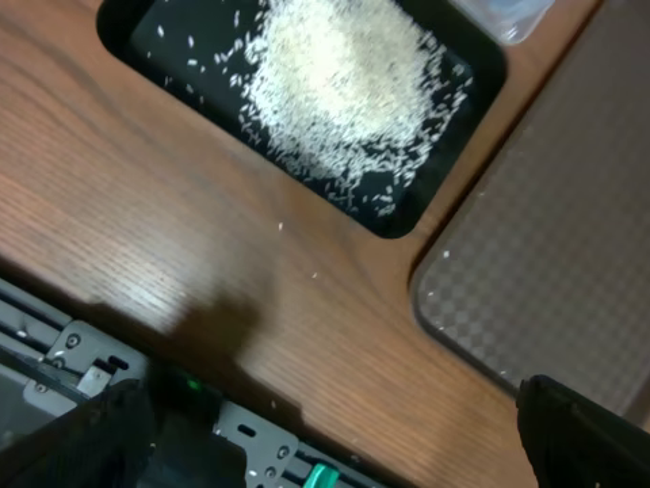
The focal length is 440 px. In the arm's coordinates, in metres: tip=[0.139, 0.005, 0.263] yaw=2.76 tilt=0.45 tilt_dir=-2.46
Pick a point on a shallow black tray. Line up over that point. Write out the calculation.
Shallow black tray: pixel (473, 45)
Going straight down, the gripper lands at: (253, 263)
Gap right in the image: about 0.184 m
Gap up in the image: about 0.186 m
Image right, in the arm's axes = (cos(yaw), sin(yaw)) = (cos(2.76), sin(2.76)) = (-0.928, 0.372)
Image up, in the arm's axes = (-sin(yaw), cos(yaw)) = (-0.372, -0.928)
Move = gap right * image right + gap up * image up = 0.184 * (-0.928, 0.372) + 0.186 * (-0.372, -0.928) = (-0.240, -0.104) m
Target = tip + move = (0.139, 0.005) + (-0.240, -0.104) = (-0.101, -0.099) m
Length of the move = sqrt((-0.240)^2 + (-0.104)^2) = 0.262 m
Lined up already (within 0.02 m)? 0.262 >= 0.02, so no
